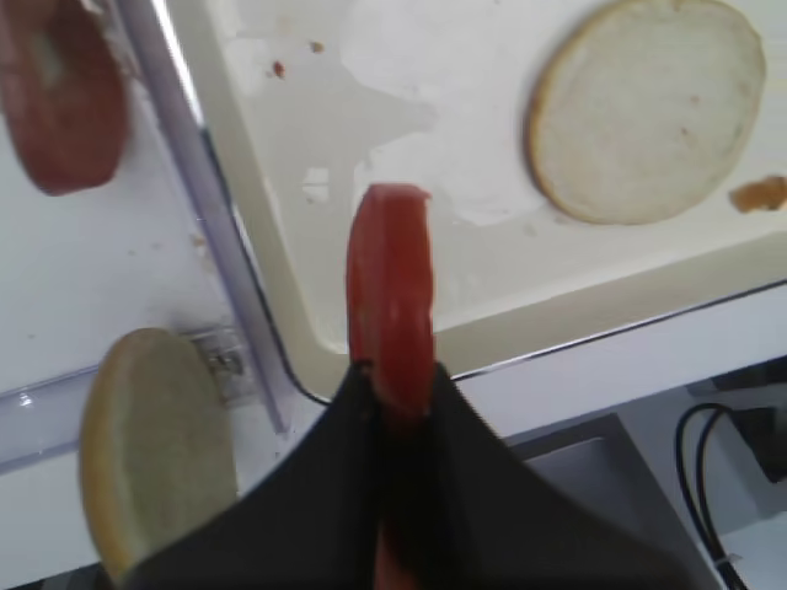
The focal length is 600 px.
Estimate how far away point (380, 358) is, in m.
0.097
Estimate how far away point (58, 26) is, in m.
0.168
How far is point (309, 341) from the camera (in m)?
0.250
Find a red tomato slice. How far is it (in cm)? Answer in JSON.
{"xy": [389, 252], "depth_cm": 9.5}
